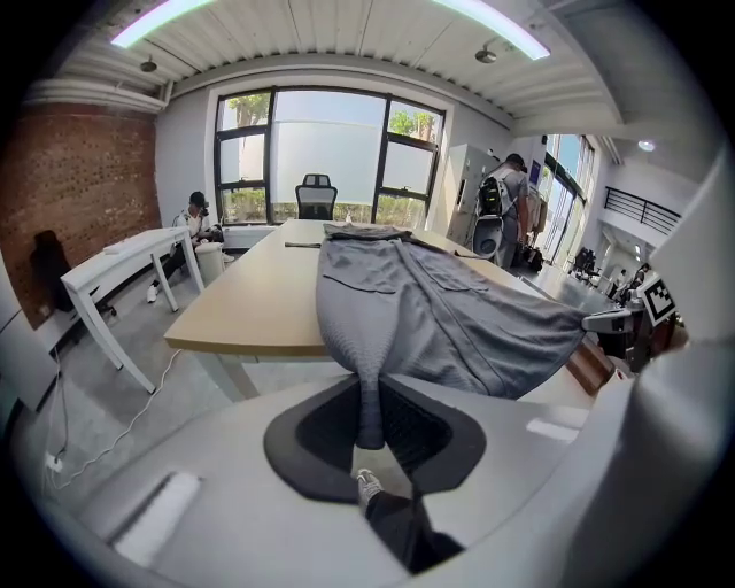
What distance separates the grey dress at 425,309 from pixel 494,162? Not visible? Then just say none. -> 290 centimeters
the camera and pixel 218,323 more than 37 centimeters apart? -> No
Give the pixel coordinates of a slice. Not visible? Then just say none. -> none
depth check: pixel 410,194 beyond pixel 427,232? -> Yes
